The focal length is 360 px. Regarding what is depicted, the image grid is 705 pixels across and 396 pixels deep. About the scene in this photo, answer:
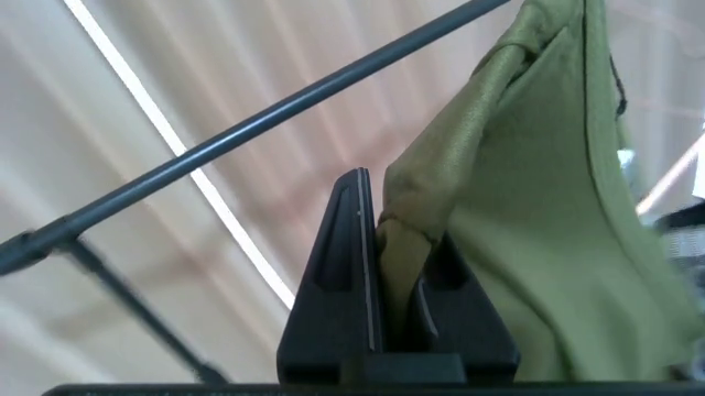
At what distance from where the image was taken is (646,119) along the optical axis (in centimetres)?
97.8

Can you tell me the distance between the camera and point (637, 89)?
36.37 inches

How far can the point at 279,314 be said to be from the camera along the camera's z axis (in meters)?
0.820

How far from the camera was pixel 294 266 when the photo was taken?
2.655ft
